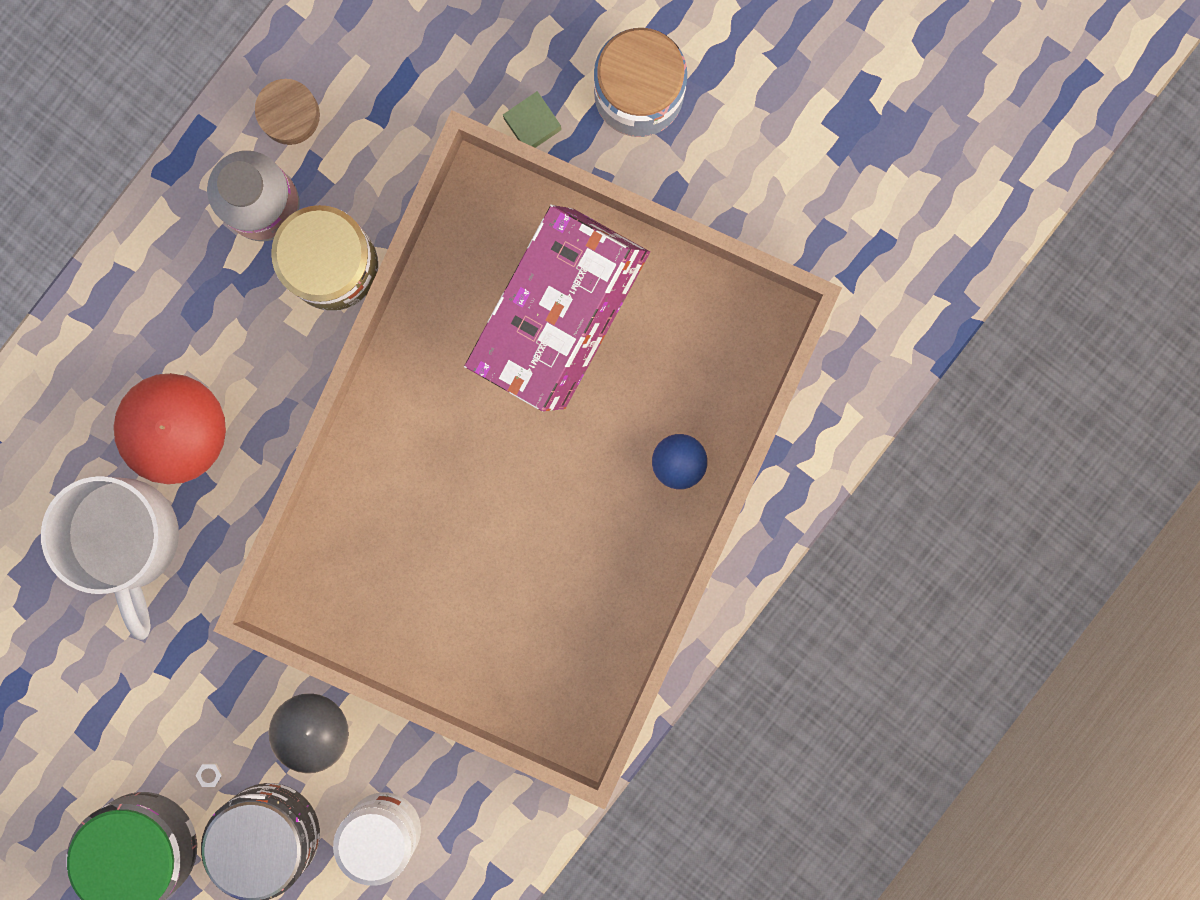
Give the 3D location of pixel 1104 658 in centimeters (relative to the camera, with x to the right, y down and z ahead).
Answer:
(46.6, 19.3, 313.5)

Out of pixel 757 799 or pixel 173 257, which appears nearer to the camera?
pixel 173 257

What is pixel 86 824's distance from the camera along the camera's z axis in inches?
91.14

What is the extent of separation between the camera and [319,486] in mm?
2440

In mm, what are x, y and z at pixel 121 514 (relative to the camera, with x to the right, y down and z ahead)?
(-344, 46, 2439)

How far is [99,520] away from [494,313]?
343 mm

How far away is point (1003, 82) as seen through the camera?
8.032ft

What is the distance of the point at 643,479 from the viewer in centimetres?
244.0

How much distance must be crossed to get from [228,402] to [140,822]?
320 millimetres

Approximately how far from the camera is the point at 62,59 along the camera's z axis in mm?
3374

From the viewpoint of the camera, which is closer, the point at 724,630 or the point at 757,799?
the point at 724,630

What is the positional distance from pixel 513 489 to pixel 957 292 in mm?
350

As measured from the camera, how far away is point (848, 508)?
132.49 inches

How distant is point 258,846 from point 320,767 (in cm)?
10.8

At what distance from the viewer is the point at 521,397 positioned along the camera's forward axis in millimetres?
2318

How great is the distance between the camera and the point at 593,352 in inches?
93.48
